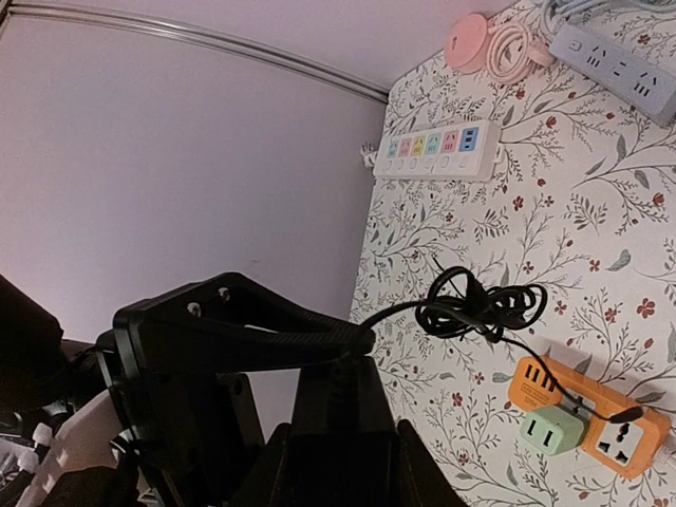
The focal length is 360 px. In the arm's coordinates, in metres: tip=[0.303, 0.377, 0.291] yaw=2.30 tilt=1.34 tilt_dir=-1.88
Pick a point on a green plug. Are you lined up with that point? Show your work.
Green plug: at (550, 428)
Going straight down, the gripper lands at: (663, 389)
Gap right in the picture ~ -0.069 m
Gap up in the picture ~ -0.003 m
Picture right, in the arm's axes = (cos(yaw), sin(yaw)) = (cos(2.30), sin(2.30)) = (-0.666, 0.746)
Picture up, in the arm's axes = (-sin(yaw), cos(yaw)) = (-0.746, -0.666)
Move = gap right * picture right + gap up * picture up = -0.069 * (-0.666, 0.746) + (-0.003) * (-0.746, -0.666) = (0.048, -0.049) m
New position = tip + move = (0.303, 0.377) + (0.048, -0.049) = (0.351, 0.328) m
Length of the move = sqrt(0.048**2 + (-0.049)**2) = 0.069 m
Lined up (within 0.02 m)? 0.069 >= 0.02, so no
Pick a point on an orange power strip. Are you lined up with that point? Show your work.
Orange power strip: at (625, 448)
Going straight down, the gripper lands at: (663, 389)
Gap right in the picture ~ -0.031 m
Gap up in the picture ~ -0.036 m
Picture right, in the arm's axes = (cos(yaw), sin(yaw)) = (cos(2.30), sin(2.30)) = (-0.666, 0.746)
Picture up, in the arm's axes = (-sin(yaw), cos(yaw)) = (-0.746, -0.666)
Move = gap right * picture right + gap up * picture up = -0.031 * (-0.666, 0.746) + (-0.036) * (-0.746, -0.666) = (0.048, 0.001) m
New position = tip + move = (0.303, 0.377) + (0.048, 0.001) = (0.351, 0.378) m
Length of the move = sqrt(0.048**2 + 0.001**2) = 0.048 m
Lined up (within 0.02 m)? 0.048 >= 0.02, so no
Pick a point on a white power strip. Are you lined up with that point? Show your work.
White power strip: at (463, 150)
Going straight down, the gripper lands at: (663, 389)
Gap right in the picture ~ -0.114 m
Gap up in the picture ~ 0.345 m
Picture right, in the arm's axes = (cos(yaw), sin(yaw)) = (cos(2.30), sin(2.30)) = (-0.666, 0.746)
Picture up, in the arm's axes = (-sin(yaw), cos(yaw)) = (-0.746, -0.666)
Move = gap right * picture right + gap up * picture up = -0.114 * (-0.666, 0.746) + 0.345 * (-0.746, -0.666) = (-0.181, -0.315) m
New position = tip + move = (0.303, 0.377) + (-0.181, -0.315) = (0.122, 0.062) m
Length of the move = sqrt((-0.181)**2 + (-0.315)**2) = 0.363 m
Lined up (within 0.02 m)? 0.363 >= 0.02, so no
